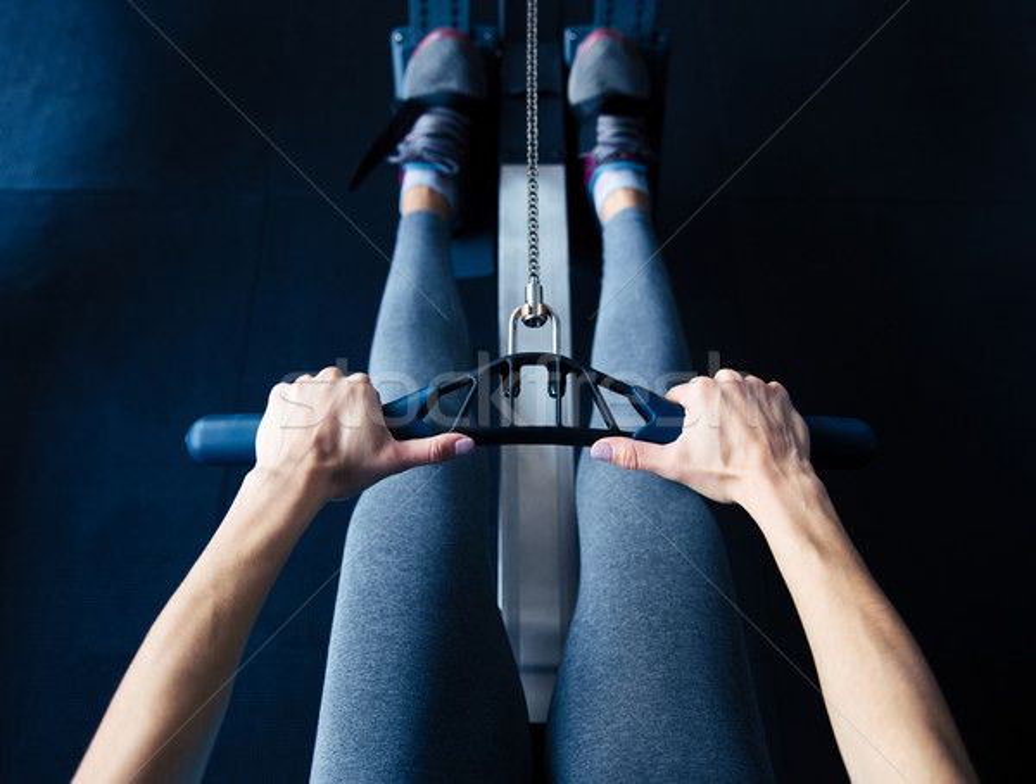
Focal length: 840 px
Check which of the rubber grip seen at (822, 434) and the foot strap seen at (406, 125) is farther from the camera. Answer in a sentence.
Of the pair the rubber grip seen at (822, 434) and the foot strap seen at (406, 125), the one farther out is the foot strap.

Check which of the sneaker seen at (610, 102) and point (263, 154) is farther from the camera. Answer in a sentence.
Of the pair the sneaker seen at (610, 102) and point (263, 154), the one farther out is point (263, 154).

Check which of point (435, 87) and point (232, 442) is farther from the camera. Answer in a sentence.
Of the pair point (435, 87) and point (232, 442), the one farther out is point (435, 87).

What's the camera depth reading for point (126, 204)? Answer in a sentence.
In this image, the depth of point (126, 204) is roughly 1.201m.

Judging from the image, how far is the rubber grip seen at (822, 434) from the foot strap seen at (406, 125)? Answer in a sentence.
From the rubber grip seen at (822, 434) to the foot strap seen at (406, 125) it is 0.642m.

